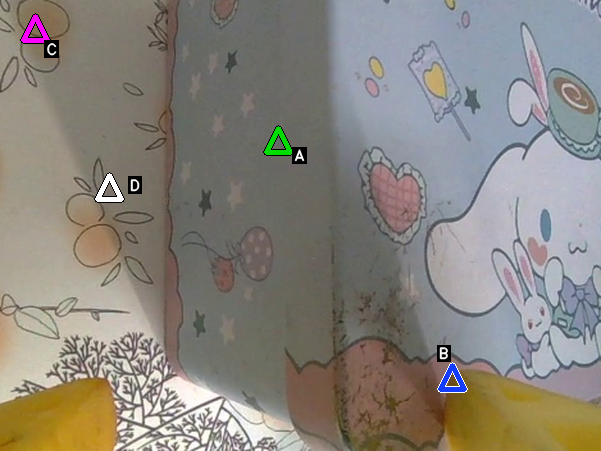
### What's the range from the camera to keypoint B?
9.0 centimeters.

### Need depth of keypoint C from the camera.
Roughly 12.4 centimeters.

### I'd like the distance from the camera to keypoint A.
Somewhere near 9.6 centimeters.

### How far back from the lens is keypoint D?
About 13.4 centimeters from the camera.

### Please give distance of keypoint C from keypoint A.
About 7.9 centimeters apart.

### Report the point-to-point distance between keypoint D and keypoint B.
About 9.8 centimeters, straight-line.

